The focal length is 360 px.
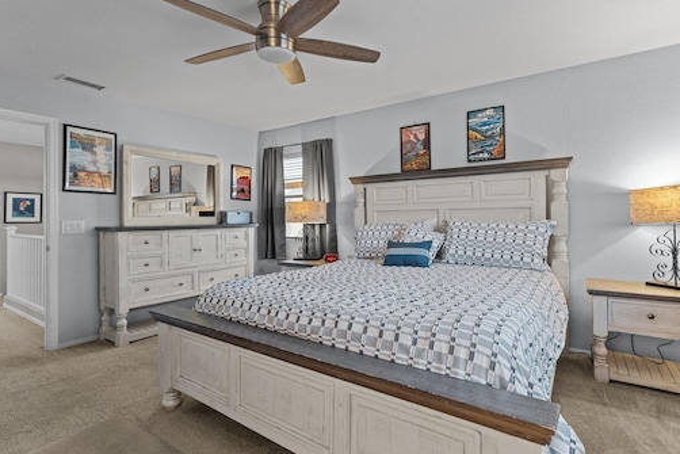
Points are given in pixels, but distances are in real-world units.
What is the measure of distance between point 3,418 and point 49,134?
2.38 meters

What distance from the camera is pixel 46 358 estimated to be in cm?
335

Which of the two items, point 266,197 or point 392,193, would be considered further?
point 266,197

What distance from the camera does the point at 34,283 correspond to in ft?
15.0

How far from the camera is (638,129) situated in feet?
8.84

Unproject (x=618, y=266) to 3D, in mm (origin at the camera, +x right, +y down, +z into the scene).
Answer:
(2277, 317, 2804)

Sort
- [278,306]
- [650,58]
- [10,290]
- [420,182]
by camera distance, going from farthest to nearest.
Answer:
1. [10,290]
2. [420,182]
3. [650,58]
4. [278,306]

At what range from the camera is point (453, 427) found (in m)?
1.22

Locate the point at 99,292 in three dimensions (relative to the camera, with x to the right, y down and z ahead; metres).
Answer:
(-2.39, 0.64, 3.86)

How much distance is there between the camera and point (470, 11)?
85.0 inches

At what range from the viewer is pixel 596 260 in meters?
2.89

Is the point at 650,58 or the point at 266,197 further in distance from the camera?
the point at 266,197

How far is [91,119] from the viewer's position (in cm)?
375

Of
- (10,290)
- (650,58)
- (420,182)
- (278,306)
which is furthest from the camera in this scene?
(10,290)

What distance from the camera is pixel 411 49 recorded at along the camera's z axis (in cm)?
269

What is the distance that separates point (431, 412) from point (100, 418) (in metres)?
2.09

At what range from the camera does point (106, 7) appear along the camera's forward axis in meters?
2.23

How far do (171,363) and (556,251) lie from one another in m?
3.00

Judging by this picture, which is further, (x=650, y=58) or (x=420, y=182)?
(x=420, y=182)

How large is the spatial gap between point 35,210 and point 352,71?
20.3ft

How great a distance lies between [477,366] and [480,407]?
174mm

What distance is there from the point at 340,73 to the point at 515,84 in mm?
1648

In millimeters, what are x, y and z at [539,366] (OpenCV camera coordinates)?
(857, 592, 1508)
